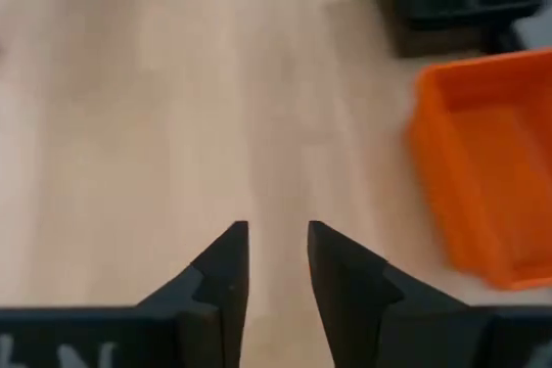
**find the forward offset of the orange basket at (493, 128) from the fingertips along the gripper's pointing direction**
0.194 m along the approach axis.

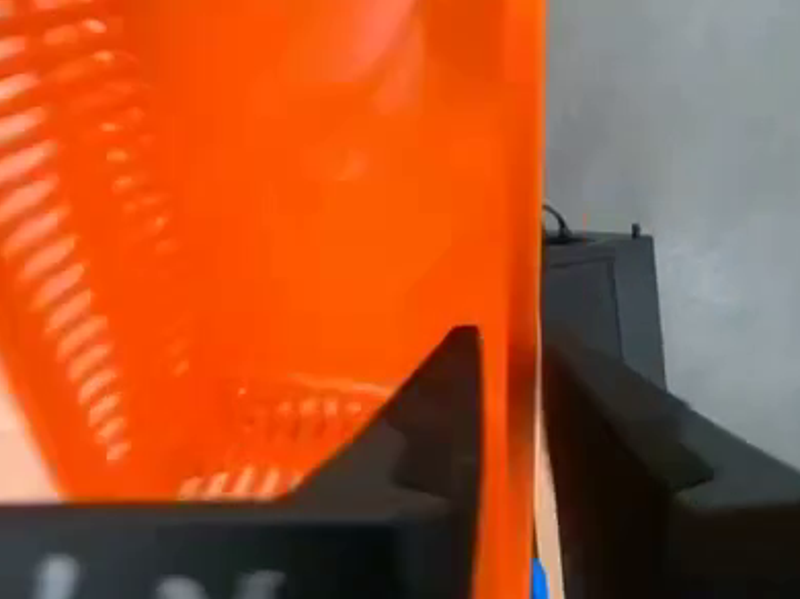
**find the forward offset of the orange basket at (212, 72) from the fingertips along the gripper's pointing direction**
0.108 m along the approach axis.

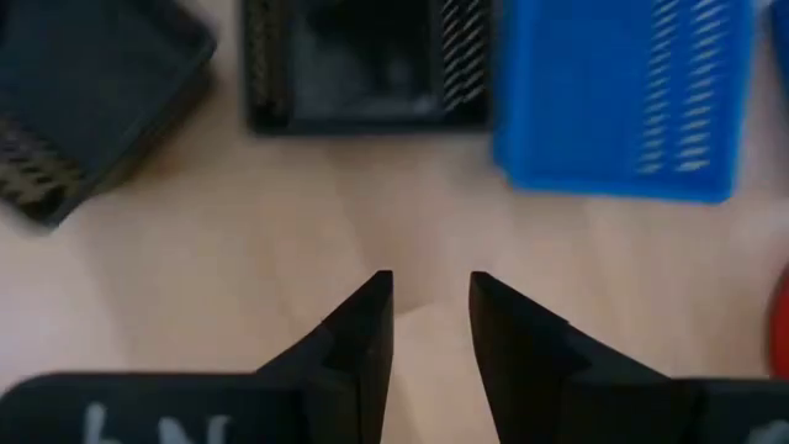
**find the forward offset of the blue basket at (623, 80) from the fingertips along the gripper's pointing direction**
0.171 m along the approach axis.

